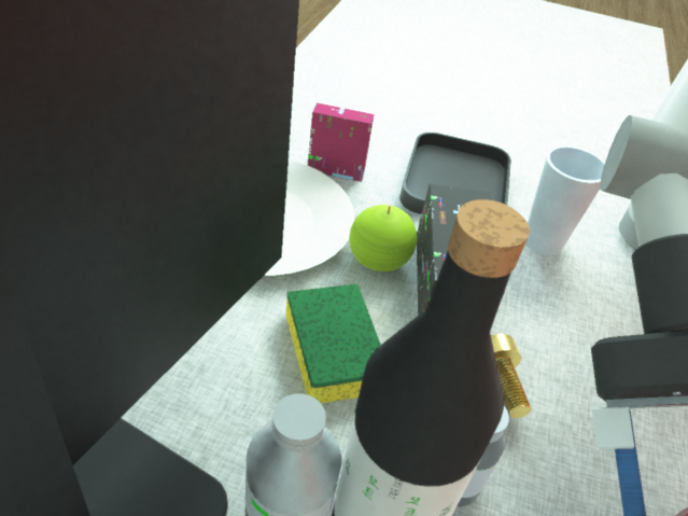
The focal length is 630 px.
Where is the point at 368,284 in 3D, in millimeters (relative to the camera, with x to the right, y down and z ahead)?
(26, 28, 651)

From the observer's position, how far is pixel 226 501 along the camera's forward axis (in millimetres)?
460

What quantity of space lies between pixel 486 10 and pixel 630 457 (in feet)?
3.36

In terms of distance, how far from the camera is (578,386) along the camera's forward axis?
1.925 ft

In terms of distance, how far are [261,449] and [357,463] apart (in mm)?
58

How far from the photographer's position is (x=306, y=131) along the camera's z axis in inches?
33.37

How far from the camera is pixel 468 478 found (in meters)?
0.35

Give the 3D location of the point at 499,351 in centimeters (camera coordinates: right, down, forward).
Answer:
(13.7, 8.3, 55.9)

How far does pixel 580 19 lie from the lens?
1263 mm

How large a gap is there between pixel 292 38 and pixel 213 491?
0.33m

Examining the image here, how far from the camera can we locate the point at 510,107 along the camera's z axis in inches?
37.98

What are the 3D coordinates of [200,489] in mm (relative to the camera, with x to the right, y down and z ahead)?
(-105, 170, 463)

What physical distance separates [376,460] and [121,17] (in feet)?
0.82

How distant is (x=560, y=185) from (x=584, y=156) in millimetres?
61

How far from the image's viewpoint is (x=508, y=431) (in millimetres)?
542

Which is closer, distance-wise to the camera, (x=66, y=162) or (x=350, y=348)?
(x=66, y=162)

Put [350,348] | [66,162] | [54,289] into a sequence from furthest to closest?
[350,348] > [54,289] > [66,162]

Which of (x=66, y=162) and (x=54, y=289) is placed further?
(x=54, y=289)

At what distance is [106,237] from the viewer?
13.11 inches

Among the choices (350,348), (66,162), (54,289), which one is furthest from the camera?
(350,348)

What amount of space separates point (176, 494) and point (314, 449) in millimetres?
155

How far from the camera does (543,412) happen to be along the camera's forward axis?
1.840 feet
